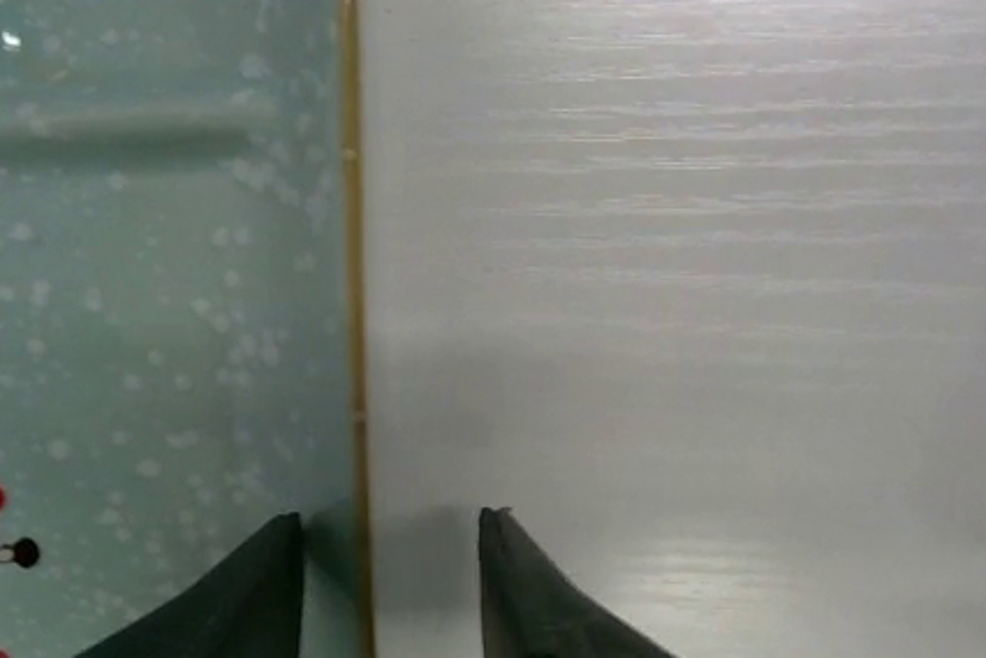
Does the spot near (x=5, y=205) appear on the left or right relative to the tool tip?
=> left
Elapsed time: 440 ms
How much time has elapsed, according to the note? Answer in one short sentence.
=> The elapsed time is 440 ms.
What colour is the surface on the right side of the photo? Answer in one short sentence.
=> The surface on the right is a whitish grey.
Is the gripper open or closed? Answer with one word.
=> Open
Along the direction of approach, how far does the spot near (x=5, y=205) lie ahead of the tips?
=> 0.040 m
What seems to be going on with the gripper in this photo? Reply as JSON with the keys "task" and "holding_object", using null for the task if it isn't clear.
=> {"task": null, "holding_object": false}
